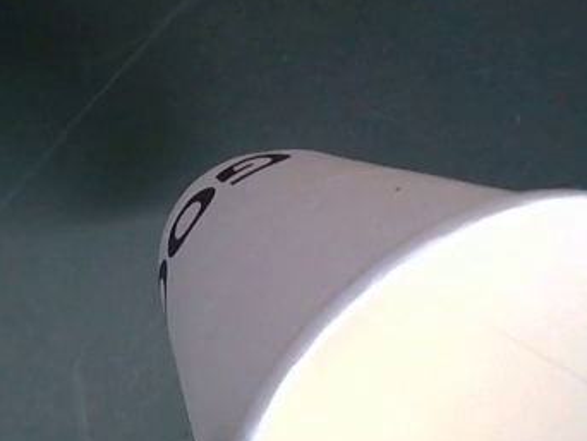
Operator: For the log: distance between the surface at (577,14) and the surface at (289,30) in millimetres?
Robot: 164
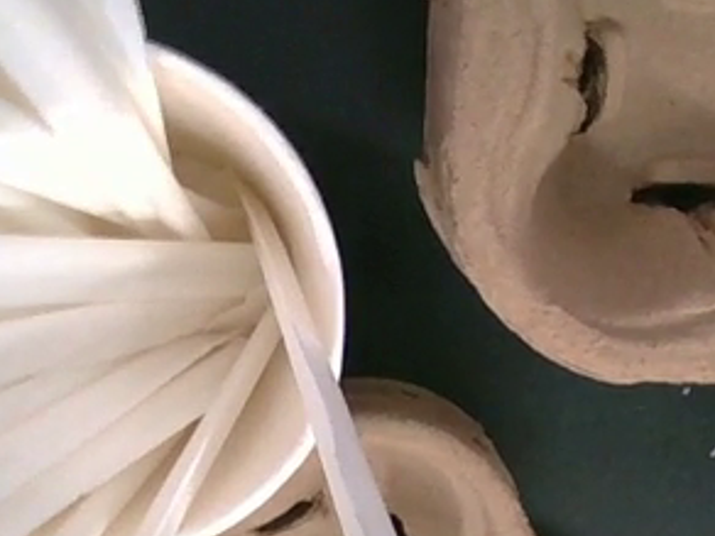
Operator: For the log: distance between the surface at (549,409) and the surface at (449,493) in millimetres?
Robot: 77
